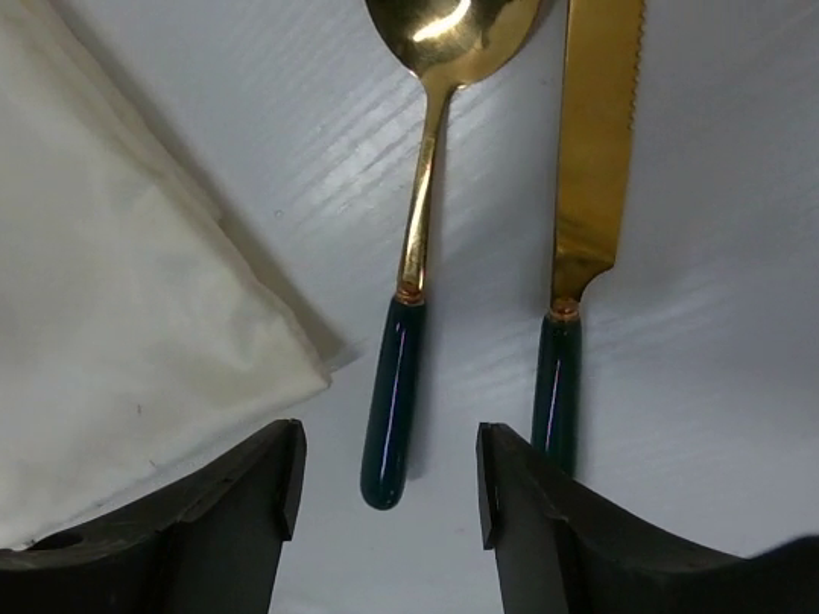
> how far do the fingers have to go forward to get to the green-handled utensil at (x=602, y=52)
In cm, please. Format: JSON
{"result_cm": 4.7}
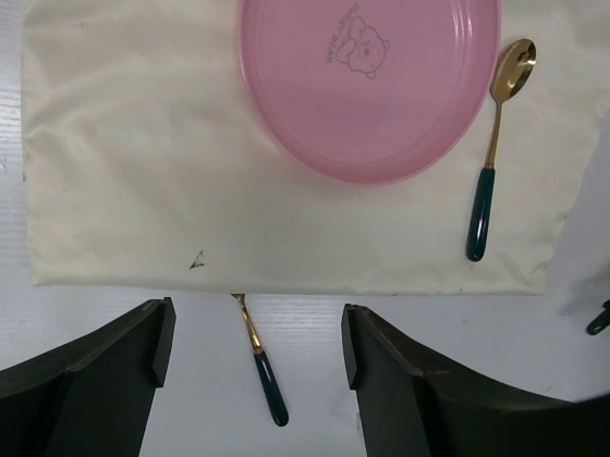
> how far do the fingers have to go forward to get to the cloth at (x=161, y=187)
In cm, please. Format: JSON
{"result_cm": 15.1}
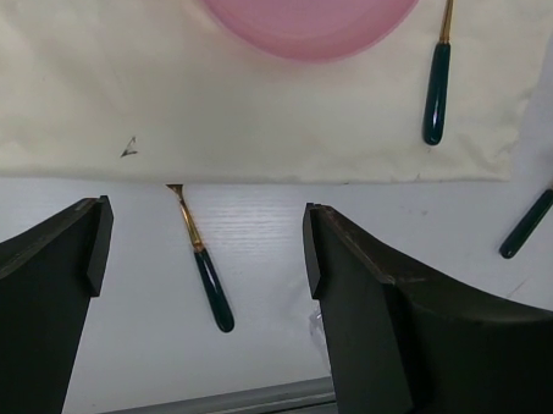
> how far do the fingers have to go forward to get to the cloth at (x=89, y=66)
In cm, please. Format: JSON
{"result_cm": 16.1}
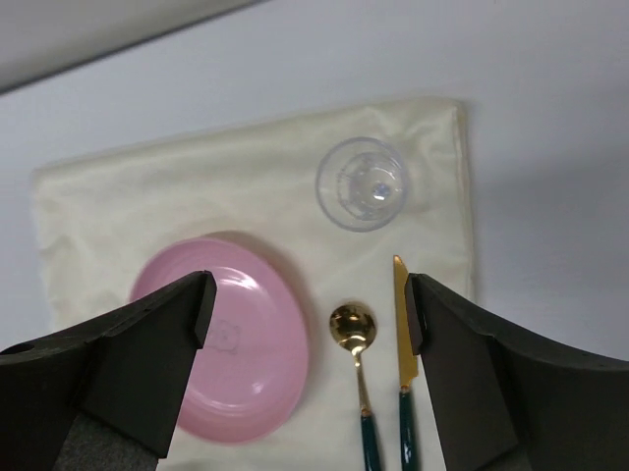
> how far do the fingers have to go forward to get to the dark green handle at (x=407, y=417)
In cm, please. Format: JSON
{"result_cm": 0.9}
